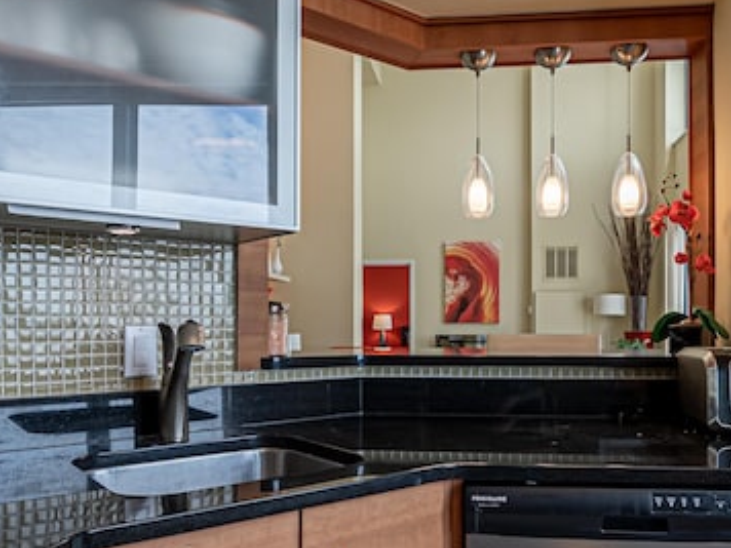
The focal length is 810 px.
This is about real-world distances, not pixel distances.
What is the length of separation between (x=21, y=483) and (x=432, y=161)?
6.98 m

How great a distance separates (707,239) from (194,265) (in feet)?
4.78

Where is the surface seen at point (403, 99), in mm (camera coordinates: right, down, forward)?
(372, -1713, 8127)

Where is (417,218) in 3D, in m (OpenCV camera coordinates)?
(0.51, -0.53, 7.98)

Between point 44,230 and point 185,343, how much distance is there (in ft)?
1.26

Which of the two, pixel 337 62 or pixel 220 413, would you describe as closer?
pixel 220 413

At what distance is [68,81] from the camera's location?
1.38 metres

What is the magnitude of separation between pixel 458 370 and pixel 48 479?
118 centimetres

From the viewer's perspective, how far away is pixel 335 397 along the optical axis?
2.15m

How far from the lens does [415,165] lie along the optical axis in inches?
317

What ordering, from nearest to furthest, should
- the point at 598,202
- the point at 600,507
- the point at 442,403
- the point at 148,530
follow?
the point at 148,530
the point at 600,507
the point at 442,403
the point at 598,202

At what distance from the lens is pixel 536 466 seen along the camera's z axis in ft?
4.88

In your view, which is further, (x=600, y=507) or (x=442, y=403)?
(x=442, y=403)

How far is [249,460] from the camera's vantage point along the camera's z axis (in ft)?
5.81

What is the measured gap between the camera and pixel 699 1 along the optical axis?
2312 mm

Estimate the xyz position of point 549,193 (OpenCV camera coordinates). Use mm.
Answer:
(786, -340, 3521)

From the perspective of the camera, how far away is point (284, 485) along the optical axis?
4.26ft

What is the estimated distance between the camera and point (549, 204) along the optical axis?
11.7 ft

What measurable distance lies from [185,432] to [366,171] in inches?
262

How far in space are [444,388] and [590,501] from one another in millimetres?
776

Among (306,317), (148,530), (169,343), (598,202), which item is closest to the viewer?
(148,530)

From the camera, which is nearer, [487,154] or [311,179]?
[311,179]

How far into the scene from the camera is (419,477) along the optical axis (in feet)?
4.75
